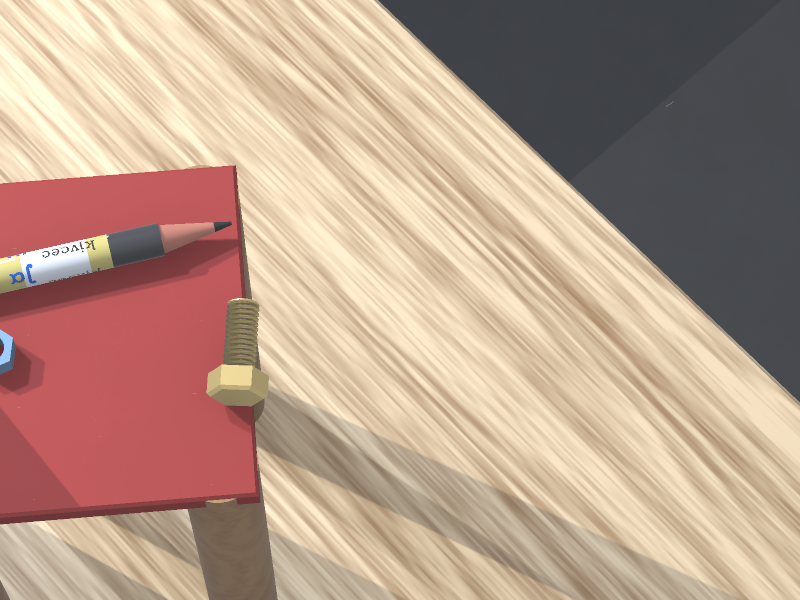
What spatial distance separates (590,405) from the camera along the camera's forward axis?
0.896 m

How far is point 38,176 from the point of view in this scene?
36.67 inches

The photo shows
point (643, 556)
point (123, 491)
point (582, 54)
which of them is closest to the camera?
point (123, 491)

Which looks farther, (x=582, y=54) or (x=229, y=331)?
(x=582, y=54)

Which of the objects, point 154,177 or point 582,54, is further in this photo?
point 582,54

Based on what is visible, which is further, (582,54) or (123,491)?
(582,54)

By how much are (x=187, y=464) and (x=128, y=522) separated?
18.7 cm

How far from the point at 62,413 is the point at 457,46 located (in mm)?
1043

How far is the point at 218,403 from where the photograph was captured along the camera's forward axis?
0.704 m

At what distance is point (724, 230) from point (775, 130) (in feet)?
0.289

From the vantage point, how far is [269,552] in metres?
0.774

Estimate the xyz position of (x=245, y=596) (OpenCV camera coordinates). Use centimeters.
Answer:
(-5.1, 9.8, 78.7)

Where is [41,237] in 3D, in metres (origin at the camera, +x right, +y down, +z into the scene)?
(-0.109, -0.019, 0.724)

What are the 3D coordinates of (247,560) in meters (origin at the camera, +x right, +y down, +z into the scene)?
(-0.048, 0.082, 0.752)

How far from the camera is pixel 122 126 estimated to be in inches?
37.02

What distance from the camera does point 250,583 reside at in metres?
0.776

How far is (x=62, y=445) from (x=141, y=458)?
24 mm

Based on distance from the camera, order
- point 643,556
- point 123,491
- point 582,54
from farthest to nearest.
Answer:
point 582,54, point 643,556, point 123,491

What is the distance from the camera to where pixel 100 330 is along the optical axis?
28.06 inches

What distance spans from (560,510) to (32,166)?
24.8 cm

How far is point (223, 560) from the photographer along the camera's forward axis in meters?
0.748

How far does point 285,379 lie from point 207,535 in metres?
0.178

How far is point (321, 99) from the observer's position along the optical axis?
946mm
